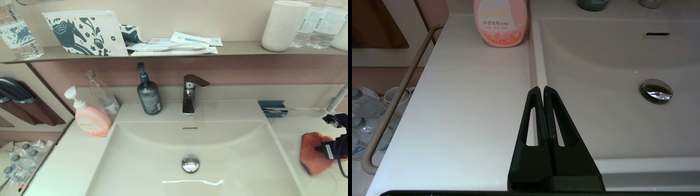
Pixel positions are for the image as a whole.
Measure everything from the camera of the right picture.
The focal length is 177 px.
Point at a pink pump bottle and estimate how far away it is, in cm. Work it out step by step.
Pixel: (500, 22)
Endpoints: (476, 23), (526, 23)
Apparent span = 526 − 476 = 50 px
Real span ≈ 11.5 cm
Depth = focal length × real span ÷ apparent span = 177 × 11.5 ÷ 50 = 40.7 cm
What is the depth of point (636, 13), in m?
0.452
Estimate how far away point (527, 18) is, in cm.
40.3
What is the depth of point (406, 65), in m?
0.679
